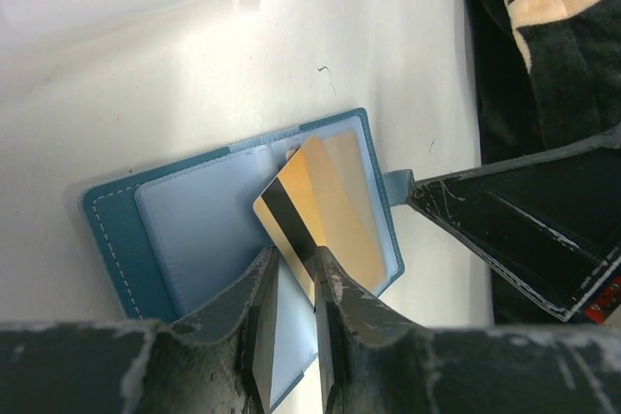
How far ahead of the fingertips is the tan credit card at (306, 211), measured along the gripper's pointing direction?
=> Roughly 2.4 cm.
